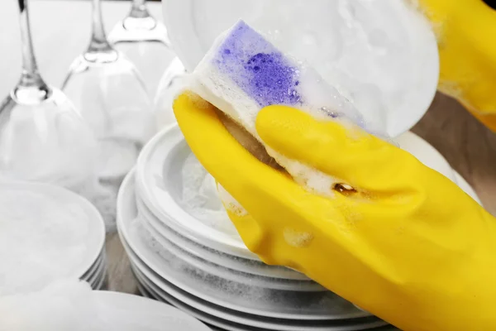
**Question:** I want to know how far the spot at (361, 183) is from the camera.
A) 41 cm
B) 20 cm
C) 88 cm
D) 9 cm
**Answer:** A

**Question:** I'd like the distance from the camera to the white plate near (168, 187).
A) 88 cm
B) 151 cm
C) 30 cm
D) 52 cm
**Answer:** D

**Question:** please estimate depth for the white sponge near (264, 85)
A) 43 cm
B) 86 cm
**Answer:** A

